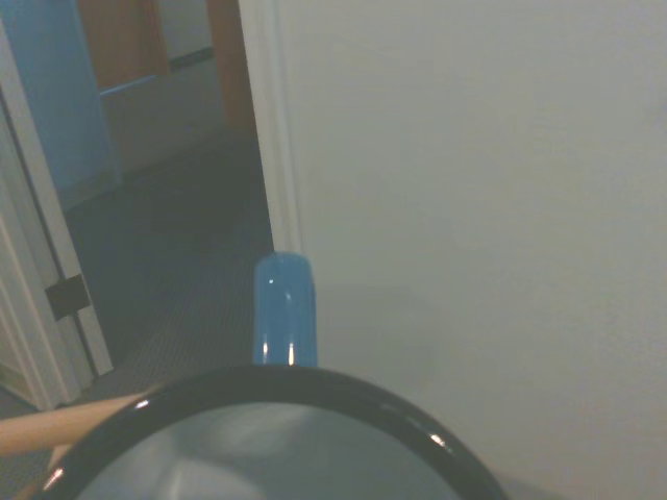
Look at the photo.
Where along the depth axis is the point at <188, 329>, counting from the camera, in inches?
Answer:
75.4 in
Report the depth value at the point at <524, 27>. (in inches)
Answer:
22.5 in
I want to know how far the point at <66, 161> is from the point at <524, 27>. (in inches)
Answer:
91.8 in
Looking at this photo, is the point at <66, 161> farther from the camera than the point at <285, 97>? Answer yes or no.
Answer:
Yes
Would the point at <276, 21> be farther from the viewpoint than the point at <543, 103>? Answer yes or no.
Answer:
Yes
